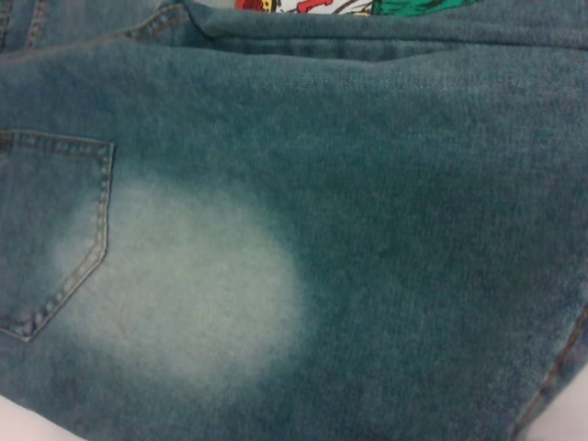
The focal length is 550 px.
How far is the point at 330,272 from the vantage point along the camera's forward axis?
9.05 inches

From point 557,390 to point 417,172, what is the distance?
0.09m

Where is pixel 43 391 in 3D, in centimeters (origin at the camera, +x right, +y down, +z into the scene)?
(-12.7, 8.4, 27.9)

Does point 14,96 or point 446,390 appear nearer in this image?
point 446,390

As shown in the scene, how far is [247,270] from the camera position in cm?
24.8

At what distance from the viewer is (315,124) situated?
0.807 feet

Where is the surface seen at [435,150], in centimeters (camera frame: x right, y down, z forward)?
(5.4, -2.9, 22.2)

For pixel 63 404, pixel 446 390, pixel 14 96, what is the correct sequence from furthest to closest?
pixel 14 96
pixel 63 404
pixel 446 390

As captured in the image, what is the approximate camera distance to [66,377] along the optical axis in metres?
0.28

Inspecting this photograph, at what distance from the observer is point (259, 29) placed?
268mm

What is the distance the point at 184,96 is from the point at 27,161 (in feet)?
0.41

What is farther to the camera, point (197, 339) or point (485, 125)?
point (197, 339)

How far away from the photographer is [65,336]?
0.28 metres

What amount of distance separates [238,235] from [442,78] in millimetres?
111

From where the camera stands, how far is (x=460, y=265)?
0.21 metres

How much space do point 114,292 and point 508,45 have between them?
0.21m

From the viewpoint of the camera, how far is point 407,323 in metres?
0.21

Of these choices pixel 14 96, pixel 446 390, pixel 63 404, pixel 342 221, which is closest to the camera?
pixel 446 390

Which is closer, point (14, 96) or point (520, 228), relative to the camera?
point (520, 228)

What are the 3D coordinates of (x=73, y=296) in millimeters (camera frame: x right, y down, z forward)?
(-116, 38, 287)

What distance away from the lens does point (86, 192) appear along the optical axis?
30.5 centimetres

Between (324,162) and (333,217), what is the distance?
27mm

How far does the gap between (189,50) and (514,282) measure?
0.577 ft
